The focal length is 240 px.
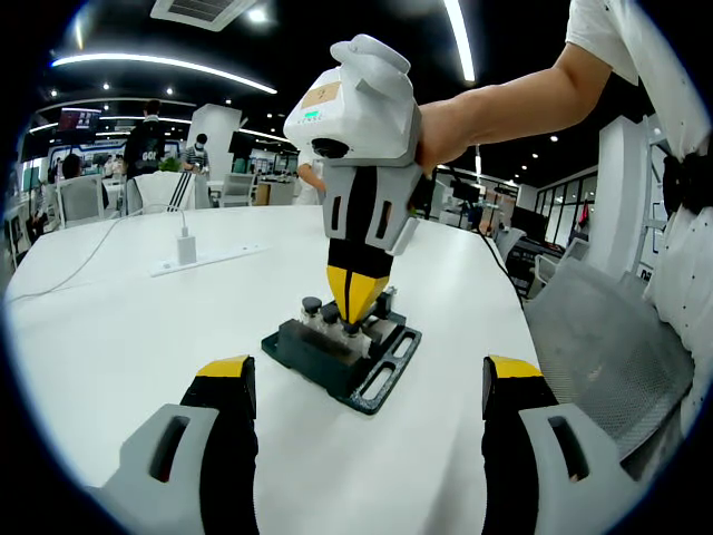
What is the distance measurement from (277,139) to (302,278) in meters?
6.873

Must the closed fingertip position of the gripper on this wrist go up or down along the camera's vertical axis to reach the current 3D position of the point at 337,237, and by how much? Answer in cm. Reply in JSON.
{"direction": "up", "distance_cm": 7.6}

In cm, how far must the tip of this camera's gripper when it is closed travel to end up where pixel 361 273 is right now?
8.2

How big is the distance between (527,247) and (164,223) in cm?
330.1

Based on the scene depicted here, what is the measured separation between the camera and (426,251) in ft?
2.646

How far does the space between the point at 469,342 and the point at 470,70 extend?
310.6 cm

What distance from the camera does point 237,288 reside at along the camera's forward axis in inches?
12.84

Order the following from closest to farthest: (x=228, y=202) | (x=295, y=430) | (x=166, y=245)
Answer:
(x=295, y=430), (x=166, y=245), (x=228, y=202)

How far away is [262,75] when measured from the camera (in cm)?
310.1

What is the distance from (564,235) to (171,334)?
5.721 m

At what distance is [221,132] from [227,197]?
339.3cm

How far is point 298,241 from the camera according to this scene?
2.115 ft

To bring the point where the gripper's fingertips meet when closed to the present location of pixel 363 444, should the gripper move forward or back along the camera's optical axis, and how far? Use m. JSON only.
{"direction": "forward", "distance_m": 0.023}

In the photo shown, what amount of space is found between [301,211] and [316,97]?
1.159 meters

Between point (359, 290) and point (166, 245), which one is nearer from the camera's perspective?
point (359, 290)

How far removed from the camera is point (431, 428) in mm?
158

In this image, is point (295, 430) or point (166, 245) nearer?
point (295, 430)

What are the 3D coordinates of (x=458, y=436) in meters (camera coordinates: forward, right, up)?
(0.148, 0.080, -0.152)

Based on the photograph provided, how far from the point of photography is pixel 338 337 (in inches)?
7.72

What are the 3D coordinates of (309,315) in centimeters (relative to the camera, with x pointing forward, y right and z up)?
(20.8, -5.1, -5.2)

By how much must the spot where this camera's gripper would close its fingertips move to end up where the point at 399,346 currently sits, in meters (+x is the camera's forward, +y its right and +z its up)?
(0.157, 0.038, -0.047)

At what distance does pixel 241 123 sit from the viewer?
508.4cm

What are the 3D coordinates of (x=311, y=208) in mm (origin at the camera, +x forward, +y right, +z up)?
(1372, -323, 306)

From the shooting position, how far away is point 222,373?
0.082m

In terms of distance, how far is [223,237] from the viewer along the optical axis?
1.795 ft

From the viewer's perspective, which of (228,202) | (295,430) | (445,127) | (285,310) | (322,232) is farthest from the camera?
(228,202)

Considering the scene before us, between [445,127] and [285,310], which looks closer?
[445,127]
